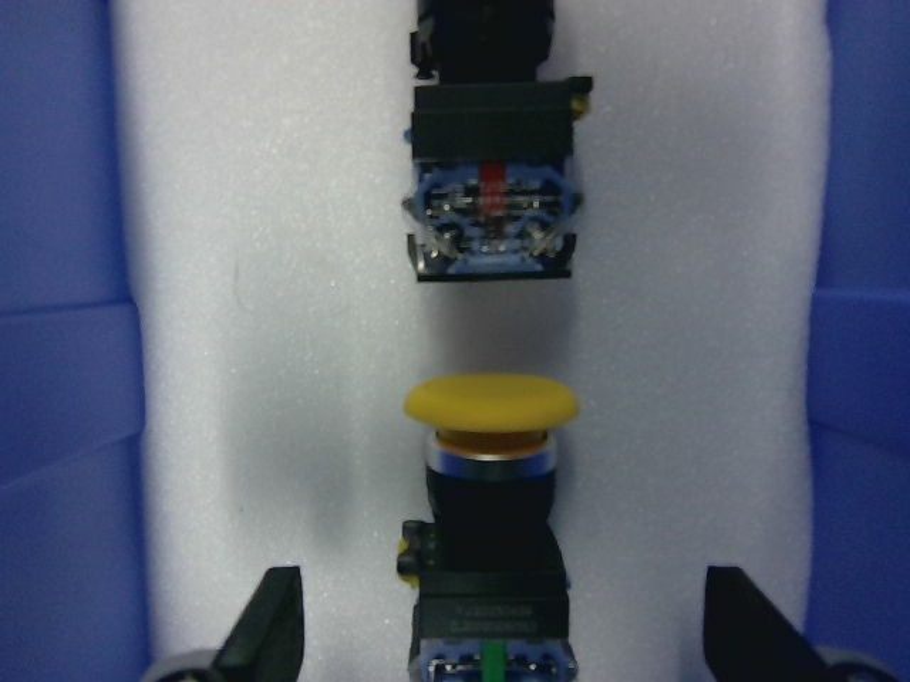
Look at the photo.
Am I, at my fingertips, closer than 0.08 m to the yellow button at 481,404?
yes
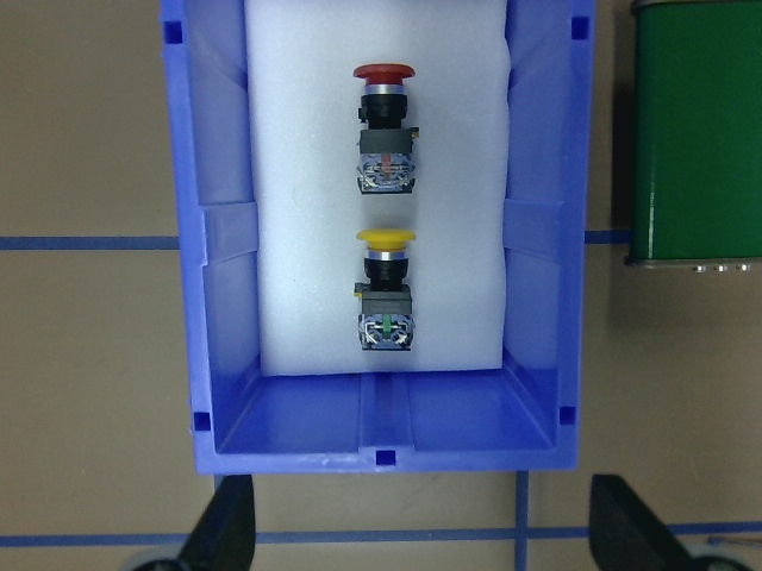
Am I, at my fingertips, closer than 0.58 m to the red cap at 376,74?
yes
